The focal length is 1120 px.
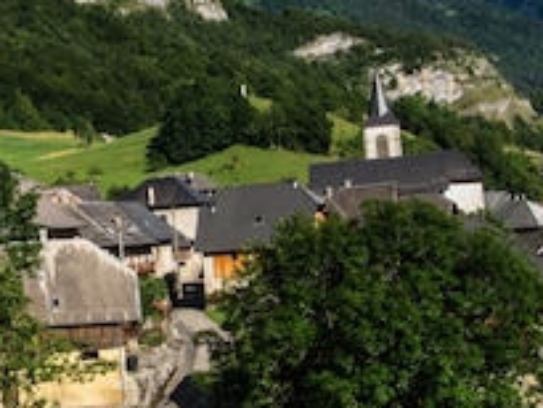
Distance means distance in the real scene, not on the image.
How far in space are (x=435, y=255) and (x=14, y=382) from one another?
11.8 metres

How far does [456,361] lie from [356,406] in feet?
8.88

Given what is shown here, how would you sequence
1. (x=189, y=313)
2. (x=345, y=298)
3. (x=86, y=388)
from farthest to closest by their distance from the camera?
(x=189, y=313) > (x=86, y=388) > (x=345, y=298)

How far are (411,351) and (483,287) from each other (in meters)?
2.95

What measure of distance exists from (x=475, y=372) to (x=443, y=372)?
1206 millimetres

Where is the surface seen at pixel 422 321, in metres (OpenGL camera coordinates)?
(3.66, -2.91, -28.34)

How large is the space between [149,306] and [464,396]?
33.0m

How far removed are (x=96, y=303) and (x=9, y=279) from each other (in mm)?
14612

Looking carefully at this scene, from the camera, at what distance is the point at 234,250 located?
72.9 m

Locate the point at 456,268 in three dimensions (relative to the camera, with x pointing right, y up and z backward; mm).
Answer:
(4761, -1698, -30139)

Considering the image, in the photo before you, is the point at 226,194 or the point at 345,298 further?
the point at 226,194

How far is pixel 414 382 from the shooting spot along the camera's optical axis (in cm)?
2800

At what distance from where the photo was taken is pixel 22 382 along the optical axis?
30761 mm

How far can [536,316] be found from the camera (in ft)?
97.7

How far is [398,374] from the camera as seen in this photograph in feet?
91.0

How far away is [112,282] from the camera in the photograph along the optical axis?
4631cm

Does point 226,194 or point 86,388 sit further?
point 226,194

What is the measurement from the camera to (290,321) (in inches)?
1134

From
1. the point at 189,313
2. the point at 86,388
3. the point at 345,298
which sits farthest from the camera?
the point at 189,313

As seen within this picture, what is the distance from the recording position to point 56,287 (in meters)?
45.2

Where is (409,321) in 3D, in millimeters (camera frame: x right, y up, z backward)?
(3295, -2872, -27966)

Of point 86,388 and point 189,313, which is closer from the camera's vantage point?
point 86,388

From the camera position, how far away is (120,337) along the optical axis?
4419cm
